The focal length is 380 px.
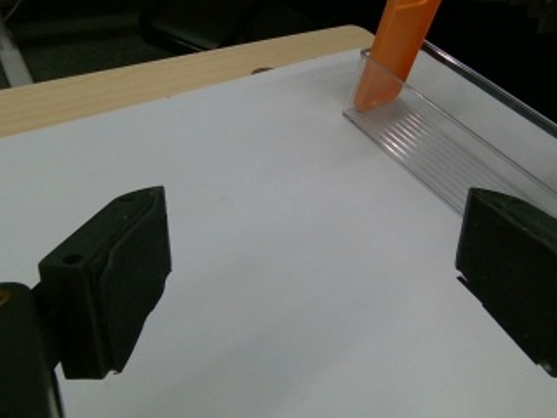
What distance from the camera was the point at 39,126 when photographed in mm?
362

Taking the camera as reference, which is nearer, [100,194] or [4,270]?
[4,270]

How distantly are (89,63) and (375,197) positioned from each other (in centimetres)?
152.7

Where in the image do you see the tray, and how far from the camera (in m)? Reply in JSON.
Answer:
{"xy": [533, 152], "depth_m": 0.437}

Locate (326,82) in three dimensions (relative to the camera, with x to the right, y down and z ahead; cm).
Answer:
(5.9, -15.3, 45.7)

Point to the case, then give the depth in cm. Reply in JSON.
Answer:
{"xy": [395, 46], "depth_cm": 37.5}

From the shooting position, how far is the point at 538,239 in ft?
0.25

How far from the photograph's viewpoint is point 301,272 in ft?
0.93

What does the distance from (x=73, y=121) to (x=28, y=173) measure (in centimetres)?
7.0

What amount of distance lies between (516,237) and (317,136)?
319 mm

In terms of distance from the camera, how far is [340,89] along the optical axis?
0.45 metres

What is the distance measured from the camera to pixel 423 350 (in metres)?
0.26

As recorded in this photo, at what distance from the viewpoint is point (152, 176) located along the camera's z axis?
1.045ft

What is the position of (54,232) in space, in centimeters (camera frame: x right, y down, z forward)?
(-15.7, 1.7, 27.0)

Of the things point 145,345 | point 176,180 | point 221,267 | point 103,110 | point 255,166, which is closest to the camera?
point 145,345

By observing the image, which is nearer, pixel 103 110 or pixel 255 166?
pixel 255 166

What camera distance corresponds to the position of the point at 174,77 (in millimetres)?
449

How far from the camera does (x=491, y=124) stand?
0.46 metres

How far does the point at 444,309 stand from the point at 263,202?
6.50 inches
